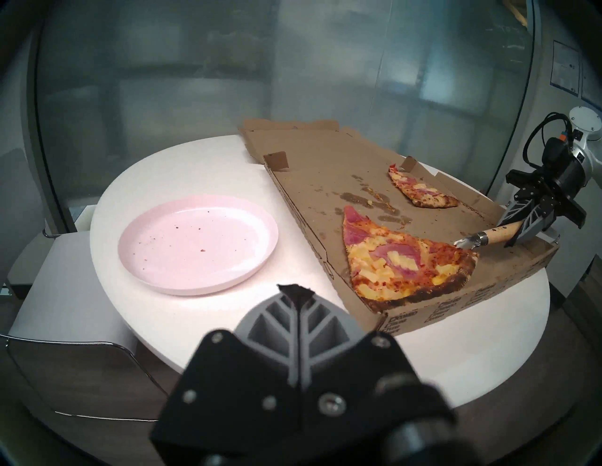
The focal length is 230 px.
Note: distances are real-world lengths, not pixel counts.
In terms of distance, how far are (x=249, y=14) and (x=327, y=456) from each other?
1.013 m

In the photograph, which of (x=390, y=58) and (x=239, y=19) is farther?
(x=390, y=58)

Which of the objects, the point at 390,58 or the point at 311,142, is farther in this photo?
the point at 390,58

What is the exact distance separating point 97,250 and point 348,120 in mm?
1023

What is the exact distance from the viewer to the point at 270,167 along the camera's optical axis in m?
0.496

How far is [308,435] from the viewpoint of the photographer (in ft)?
0.135

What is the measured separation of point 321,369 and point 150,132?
0.996m

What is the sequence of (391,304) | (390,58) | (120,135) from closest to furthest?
(391,304)
(120,135)
(390,58)

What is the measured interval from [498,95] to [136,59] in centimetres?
185.0

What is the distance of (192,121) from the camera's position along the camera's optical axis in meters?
0.808

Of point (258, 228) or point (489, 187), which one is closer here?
point (258, 228)

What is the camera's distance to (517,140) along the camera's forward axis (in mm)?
1317

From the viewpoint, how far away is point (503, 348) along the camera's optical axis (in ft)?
0.637

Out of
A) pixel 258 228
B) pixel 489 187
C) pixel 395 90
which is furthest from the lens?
pixel 489 187

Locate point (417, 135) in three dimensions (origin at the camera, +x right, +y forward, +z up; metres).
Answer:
(0.623, 1.138, 0.507)

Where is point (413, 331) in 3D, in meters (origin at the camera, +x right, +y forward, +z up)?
(0.110, 0.209, -0.096)

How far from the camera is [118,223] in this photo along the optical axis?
0.951 ft

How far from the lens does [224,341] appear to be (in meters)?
0.072

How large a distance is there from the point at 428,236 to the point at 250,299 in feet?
0.971

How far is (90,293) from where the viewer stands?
1.635 ft

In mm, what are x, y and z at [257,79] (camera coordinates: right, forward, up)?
(-154, 792, 566)

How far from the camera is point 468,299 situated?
212 mm

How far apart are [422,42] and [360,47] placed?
33.0 cm
